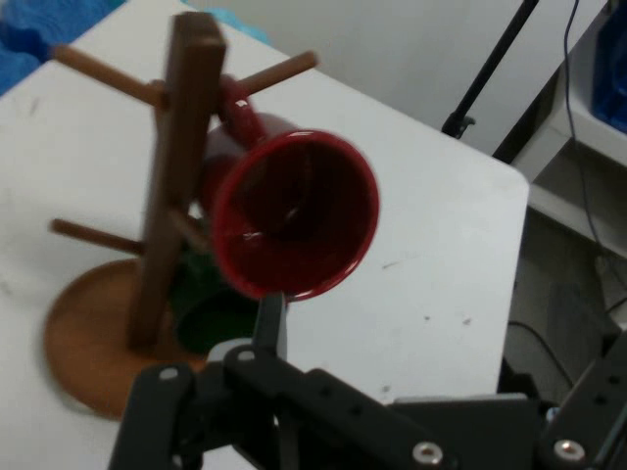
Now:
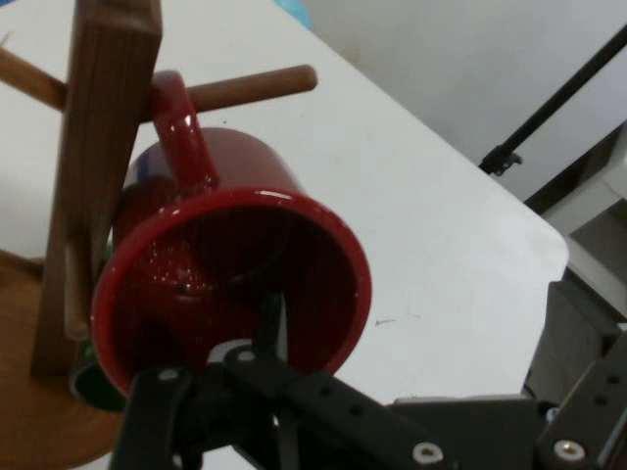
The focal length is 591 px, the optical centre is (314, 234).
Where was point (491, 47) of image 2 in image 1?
[428, 31]
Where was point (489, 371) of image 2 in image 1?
[482, 287]
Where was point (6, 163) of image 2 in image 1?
[67, 197]
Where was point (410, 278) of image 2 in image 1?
[403, 228]
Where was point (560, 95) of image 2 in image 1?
[493, 58]
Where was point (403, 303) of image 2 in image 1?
[401, 247]
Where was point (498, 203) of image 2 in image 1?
[461, 156]
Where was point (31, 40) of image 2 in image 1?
[57, 99]
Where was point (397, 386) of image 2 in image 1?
[411, 310]
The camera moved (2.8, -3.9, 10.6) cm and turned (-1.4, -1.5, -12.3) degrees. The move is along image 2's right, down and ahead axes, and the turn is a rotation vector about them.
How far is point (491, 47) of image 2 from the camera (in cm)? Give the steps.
In image 1: (428, 31)
Lens distortion: small
With the camera's turn undone = (428, 31) rotated by (1.4, 1.5, 12.3) degrees = (488, 45)
Disparity in x = 488 - 491 = -3 px, too small to triangulate
Depth by eye ≈ 93.9 cm
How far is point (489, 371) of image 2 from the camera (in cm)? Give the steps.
In image 1: (482, 287)
Lens distortion: small
With the camera's turn undone = (482, 287) rotated by (1.4, 1.5, 12.3) degrees = (485, 309)
Disparity in y = 309 - 371 = -62 px
Pixels from centre = 309 - 234 = 75 px
Depth = (focal length * move down - pixels from centre * move ahead) / disparity = (591 * (-3.9) - 75 * 10.6) / (-62) = (-2304.9 - 795) / (-62) = -3099.9 / (-62) = 50.0 cm
